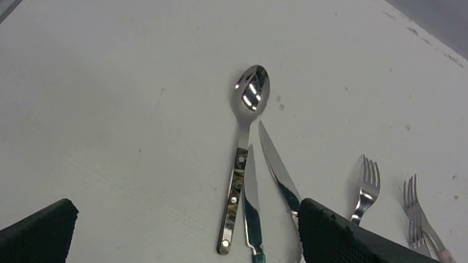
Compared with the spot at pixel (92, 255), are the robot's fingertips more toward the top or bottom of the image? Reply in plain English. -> The robot's fingertips are closer to the top edge than the spot at pixel (92, 255).
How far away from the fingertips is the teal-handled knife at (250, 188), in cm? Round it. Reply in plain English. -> Distance from the claw tips to the teal-handled knife at (250, 188) is estimated at 27 cm.
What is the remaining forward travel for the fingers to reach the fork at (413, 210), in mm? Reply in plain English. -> Along where the gripper points, the separation between its tips and the fork at (413, 210) is 180 mm.
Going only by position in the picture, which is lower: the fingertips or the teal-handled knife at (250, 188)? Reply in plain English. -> The fingertips are lower in the picture.
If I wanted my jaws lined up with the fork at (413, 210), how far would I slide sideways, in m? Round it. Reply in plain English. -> Laterally, the fork at (413, 210) lies away from the gripper tips by 0.27 m to the right.
